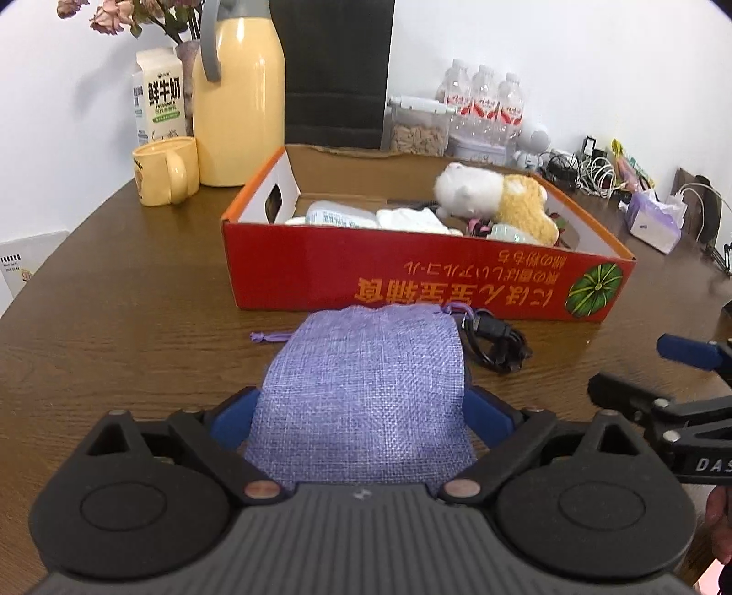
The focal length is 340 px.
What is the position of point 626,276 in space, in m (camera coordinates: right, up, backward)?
(0.231, 0.026, -0.234)

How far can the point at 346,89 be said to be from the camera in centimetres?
50.5

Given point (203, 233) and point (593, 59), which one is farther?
point (593, 59)

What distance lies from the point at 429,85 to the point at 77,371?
0.754 meters

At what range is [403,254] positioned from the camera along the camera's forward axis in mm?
216

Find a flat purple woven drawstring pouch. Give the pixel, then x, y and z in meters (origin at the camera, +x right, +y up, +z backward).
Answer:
(366, 389), at (0.001, -0.036, -0.142)

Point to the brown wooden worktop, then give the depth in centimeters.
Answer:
(114, 298), 24.4 centimeters

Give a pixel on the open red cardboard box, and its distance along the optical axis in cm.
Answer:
(411,279), 22.9 cm

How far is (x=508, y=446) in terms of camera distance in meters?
0.074

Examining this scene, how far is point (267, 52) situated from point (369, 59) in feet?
0.637

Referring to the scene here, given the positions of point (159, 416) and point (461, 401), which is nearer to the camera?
point (461, 401)

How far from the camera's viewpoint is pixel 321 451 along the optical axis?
0.123 metres

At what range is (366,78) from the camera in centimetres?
49.4

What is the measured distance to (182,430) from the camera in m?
0.079

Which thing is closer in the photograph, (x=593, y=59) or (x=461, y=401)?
(x=461, y=401)

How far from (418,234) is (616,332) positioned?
0.753ft

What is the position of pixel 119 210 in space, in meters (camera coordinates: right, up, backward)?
(-0.353, 0.138, -0.387)

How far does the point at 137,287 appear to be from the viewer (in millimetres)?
258

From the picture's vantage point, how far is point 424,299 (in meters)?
0.242

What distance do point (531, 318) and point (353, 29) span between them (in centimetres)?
53.0
